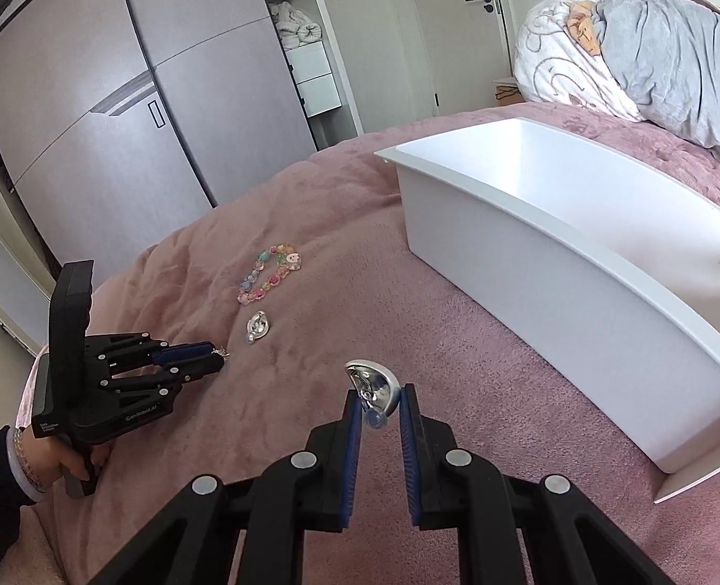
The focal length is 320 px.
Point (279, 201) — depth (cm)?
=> 40.0 cm.
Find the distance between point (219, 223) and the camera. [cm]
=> 41.9 cm.
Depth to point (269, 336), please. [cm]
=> 26.0 cm.
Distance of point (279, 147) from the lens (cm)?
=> 145.6 cm.
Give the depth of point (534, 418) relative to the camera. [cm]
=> 15.7 cm.
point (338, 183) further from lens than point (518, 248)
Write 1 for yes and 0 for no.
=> 1
